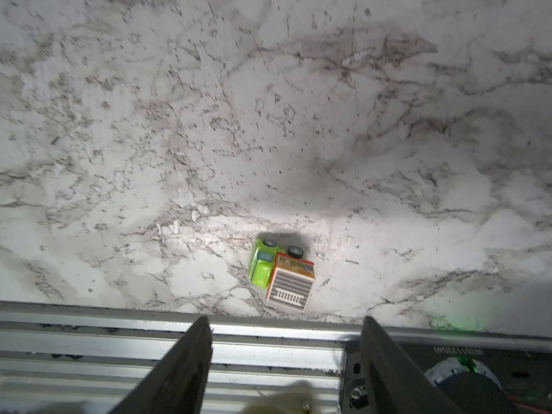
How distant is point (513, 226) from the aluminium rail near (110, 333)?
approximately 14.1 inches
I'm trying to tell which is farther from the camera, point (513, 226) or the aluminium rail near (110, 333).
the aluminium rail near (110, 333)
I want to know how far point (430, 252) is from the camera.
approximately 7.4 inches
Who is nearer to the camera, point (408, 24) or point (59, 89)?
point (408, 24)
Which one is more distant from the lens: point (195, 45) or point (219, 301)?
point (219, 301)
Straight-line distance, point (219, 301) to point (430, 252)?
approximately 7.3 inches
